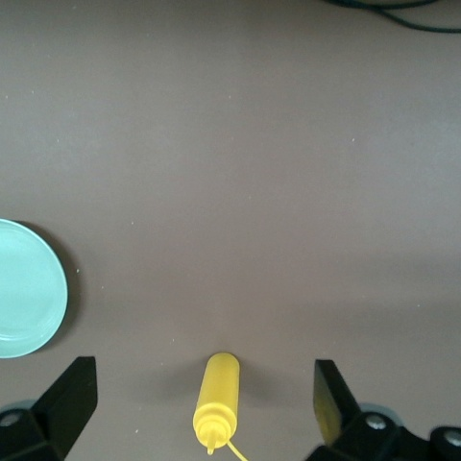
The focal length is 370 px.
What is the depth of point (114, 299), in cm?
52.9
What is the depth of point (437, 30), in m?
0.464
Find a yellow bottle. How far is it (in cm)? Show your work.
Pixel: (214, 422)
Edge pixels: (197, 402), (237, 404)
Size in pixels = √((237 − 197)² + (404 − 402)²) = 40 px
True size ≈ 4.5 cm
Distance = focal length × true size ÷ size in pixels = 370 × 4.5 ÷ 40 = 41.6 cm
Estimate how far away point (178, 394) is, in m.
0.542
